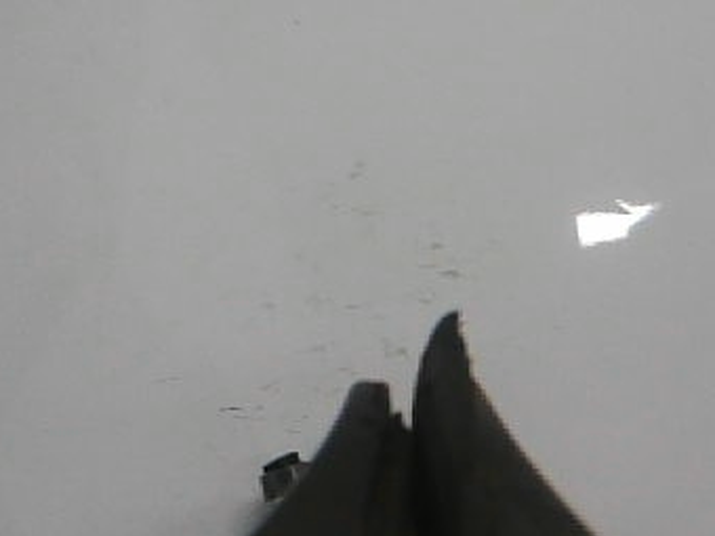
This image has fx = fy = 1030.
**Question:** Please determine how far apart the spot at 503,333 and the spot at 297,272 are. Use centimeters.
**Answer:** around 7.7 cm

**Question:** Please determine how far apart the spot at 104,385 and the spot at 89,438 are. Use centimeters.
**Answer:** around 1.9 cm

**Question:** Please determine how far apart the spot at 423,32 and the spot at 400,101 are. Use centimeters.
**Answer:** around 2.7 cm

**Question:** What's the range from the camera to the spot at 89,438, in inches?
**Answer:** around 15.0 in

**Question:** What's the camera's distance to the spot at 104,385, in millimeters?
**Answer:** around 381 mm

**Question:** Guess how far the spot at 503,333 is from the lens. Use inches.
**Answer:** around 14.3 in

